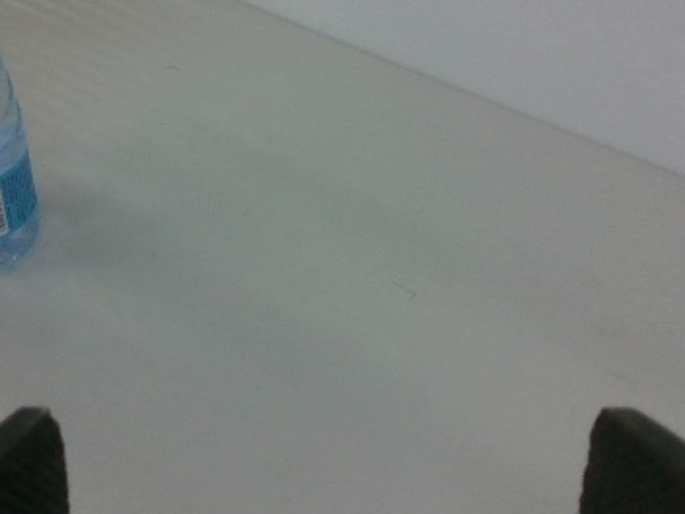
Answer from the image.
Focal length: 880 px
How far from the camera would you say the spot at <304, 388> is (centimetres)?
approximately 42.6 cm
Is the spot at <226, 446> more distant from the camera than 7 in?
yes
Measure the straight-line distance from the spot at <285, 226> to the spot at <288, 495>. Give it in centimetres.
approximately 17.6 cm
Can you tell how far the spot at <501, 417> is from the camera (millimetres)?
approximately 424 mm
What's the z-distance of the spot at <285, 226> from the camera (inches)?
approximately 20.1 in
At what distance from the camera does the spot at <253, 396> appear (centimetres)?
approximately 41.9 cm
